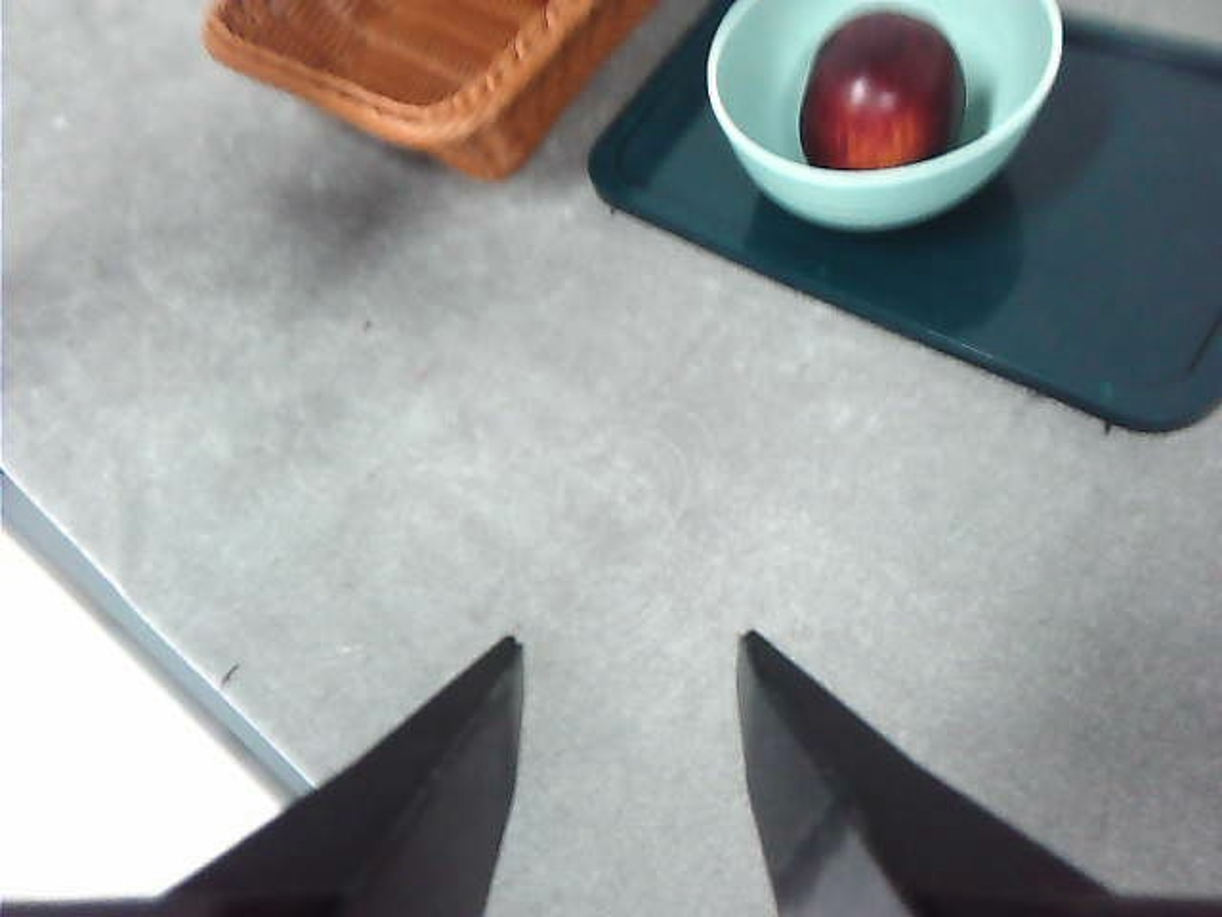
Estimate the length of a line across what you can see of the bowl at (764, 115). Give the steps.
Real span ≈ 10.5 cm
Opposite edges: (715, 116), (1037, 116)
Span in pixels = 1037 - 715 = 322 px
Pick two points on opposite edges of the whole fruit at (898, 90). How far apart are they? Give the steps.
Real span ≈ 5.4 cm
Opposite edges: (806, 90), (961, 90)
Span in pixels = 961 - 806 = 155 px
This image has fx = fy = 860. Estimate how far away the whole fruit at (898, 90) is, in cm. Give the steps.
Depth = focal length · real span / span in pixels = 860 · 5.4 / 155 = 30.0 cm
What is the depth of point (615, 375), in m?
0.346
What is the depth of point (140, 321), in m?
0.431
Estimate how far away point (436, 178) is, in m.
0.421
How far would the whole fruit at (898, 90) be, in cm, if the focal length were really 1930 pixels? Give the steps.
Depth = focal length · real span / span in pixels = 1930 · 5.4 / 155 = 67.2 cm
